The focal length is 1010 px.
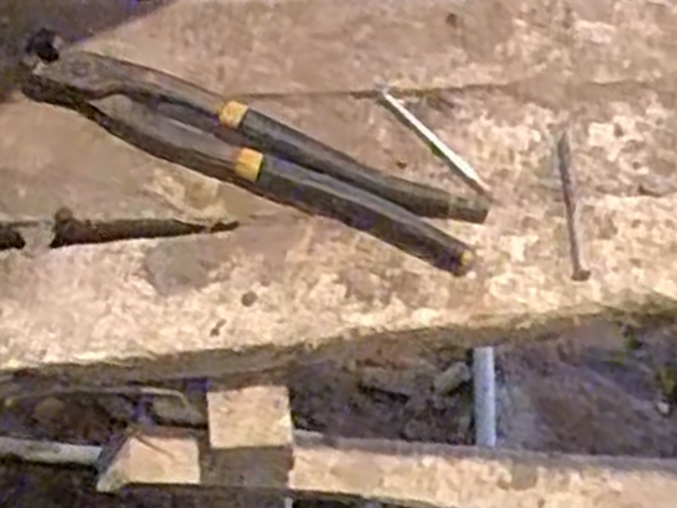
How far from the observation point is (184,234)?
0.452 meters

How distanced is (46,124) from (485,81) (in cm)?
20.9

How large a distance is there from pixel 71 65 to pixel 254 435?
0.612 ft

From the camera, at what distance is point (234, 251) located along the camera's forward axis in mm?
451

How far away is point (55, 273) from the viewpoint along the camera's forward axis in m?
0.441

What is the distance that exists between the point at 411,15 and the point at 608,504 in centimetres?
30.5

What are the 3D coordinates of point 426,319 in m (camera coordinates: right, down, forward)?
(0.038, 0.029, 0.444)

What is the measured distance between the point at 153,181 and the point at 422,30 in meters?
0.156

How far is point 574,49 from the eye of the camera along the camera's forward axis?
510 millimetres

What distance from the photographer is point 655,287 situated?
45.7 centimetres

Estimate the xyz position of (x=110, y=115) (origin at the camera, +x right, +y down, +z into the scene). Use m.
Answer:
(-0.103, -0.063, 0.457)

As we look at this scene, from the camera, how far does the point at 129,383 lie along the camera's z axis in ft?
1.474

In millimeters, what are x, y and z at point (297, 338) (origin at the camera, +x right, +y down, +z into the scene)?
(-18, 36, 437)

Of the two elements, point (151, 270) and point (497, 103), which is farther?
point (497, 103)

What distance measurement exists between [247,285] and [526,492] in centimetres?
23.2

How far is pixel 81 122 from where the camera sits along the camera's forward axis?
46.1cm

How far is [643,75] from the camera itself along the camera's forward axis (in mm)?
507

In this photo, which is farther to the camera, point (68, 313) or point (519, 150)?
point (519, 150)

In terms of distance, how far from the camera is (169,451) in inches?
19.41

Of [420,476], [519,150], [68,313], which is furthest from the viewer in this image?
[420,476]

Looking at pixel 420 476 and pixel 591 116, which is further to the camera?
pixel 420 476

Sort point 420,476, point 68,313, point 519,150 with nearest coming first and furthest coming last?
point 68,313, point 519,150, point 420,476

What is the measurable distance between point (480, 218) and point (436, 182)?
26 millimetres
